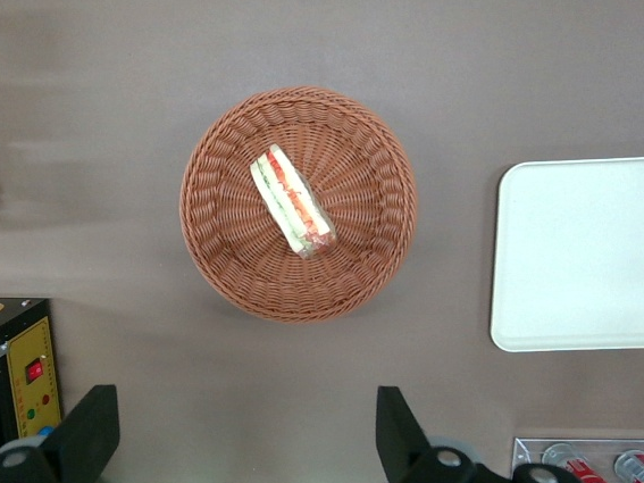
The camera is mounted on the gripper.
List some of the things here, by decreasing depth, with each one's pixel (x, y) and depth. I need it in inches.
1. white tray: [569, 268], 23.7 in
2. brown wicker basket: [357, 168], 22.6 in
3. wrapped sandwich: [308, 231], 19.0 in

